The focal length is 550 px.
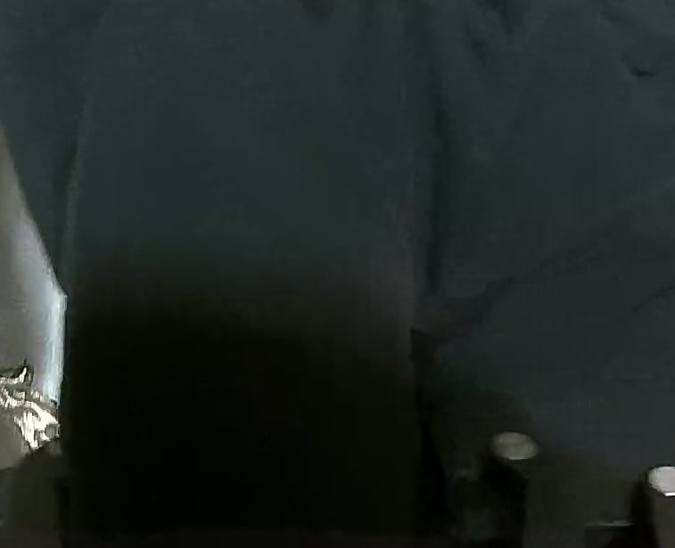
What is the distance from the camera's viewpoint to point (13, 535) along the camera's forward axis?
0.194ft

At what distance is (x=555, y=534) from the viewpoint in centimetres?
6.5

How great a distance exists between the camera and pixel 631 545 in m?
0.07

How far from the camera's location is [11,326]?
0.393 ft

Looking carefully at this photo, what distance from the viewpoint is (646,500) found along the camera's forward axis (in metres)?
0.07

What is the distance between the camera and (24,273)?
4.96 inches

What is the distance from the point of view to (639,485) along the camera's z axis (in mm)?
72
